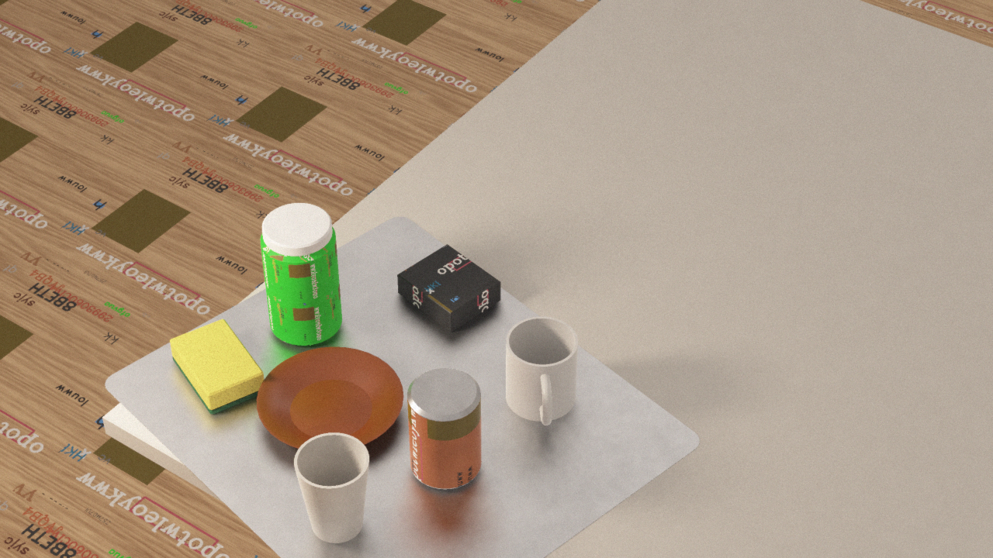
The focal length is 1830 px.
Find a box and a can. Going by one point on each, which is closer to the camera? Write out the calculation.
Box: pixel (449, 287), depth ≈ 206.3 cm
Can: pixel (444, 428), depth ≈ 181.3 cm
Compare the depths: 181.3 < 206.3
Closer: can
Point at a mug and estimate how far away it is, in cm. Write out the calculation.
Location: (541, 382)
Opposite edges: (541, 316), (541, 421)
Size in the image = 421 − 316 = 105 px
True size ≈ 11.4 cm
Depth = focal length × true size / size in the image = 1830 × 11.4 / 105 = 198.7 cm
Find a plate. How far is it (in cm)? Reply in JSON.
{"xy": [330, 396], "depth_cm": 197.3}
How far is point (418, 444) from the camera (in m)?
1.845
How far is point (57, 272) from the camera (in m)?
3.257
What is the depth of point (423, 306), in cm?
207.0
